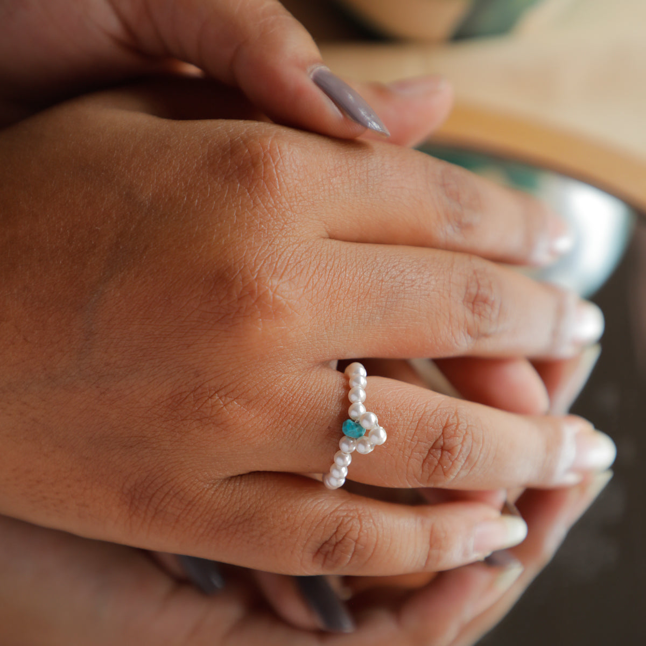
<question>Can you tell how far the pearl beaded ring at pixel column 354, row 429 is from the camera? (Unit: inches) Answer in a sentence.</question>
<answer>Seen from the camera, the pearl beaded ring at pixel column 354, row 429 lies at a depth of 6.5 inches.</answer>
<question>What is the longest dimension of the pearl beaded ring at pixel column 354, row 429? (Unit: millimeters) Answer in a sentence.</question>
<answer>At its longest, the pearl beaded ring at pixel column 354, row 429 measures roughly 21 millimeters.</answer>
